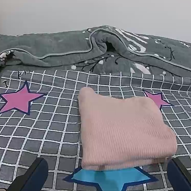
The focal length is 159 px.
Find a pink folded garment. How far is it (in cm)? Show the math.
Position in the image: (123, 130)
Edge pixels: (80, 129), (166, 124)
Span in pixels = √((166 - 80)² + (129 - 124)²) = 86 px
Actual span ≈ 18.0 cm
Depth = focal length · actual span / span in pixels = 159 · 18.0 / 86 = 33.3 cm
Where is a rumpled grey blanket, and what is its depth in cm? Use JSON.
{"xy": [58, 53], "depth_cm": 57.5}
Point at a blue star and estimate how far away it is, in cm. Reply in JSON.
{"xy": [110, 179], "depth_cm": 27.5}
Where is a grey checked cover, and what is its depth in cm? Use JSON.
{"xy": [12, 143], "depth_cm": 31.2}
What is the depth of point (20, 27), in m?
0.847
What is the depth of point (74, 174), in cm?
27.8
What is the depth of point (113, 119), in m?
0.336
